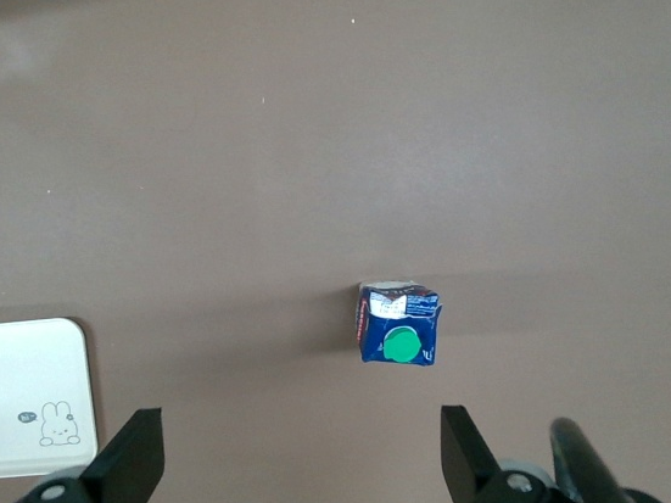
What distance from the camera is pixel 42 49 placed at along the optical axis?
0.64 meters

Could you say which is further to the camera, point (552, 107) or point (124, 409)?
point (124, 409)

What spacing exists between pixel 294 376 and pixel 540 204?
15.63 inches

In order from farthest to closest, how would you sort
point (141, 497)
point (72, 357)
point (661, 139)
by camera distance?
point (72, 357) > point (661, 139) > point (141, 497)

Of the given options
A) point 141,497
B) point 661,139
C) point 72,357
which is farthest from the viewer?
point 72,357

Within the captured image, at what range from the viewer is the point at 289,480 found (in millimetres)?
649

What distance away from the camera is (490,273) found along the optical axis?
0.62m

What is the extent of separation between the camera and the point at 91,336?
2.156ft

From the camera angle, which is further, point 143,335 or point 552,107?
point 143,335

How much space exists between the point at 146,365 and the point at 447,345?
413 mm

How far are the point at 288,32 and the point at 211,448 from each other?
0.58 m

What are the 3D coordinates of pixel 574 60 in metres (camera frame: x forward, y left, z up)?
(0.596, -0.306, 0.245)

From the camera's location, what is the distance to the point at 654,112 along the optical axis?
59.3cm

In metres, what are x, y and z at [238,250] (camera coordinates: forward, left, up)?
(0.638, 0.132, 0.002)

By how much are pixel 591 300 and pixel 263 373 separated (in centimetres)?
44.3

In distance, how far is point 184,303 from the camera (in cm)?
64.6

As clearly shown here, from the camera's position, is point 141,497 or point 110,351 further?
point 110,351

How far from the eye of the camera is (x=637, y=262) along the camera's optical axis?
0.60 meters

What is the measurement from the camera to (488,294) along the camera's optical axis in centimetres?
61.9

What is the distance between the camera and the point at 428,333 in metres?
0.43

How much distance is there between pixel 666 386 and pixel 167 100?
2.492 ft

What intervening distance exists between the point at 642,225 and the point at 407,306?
1.245 ft

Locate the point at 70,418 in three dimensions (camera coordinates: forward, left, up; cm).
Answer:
(66.1, 37.4, -23.5)
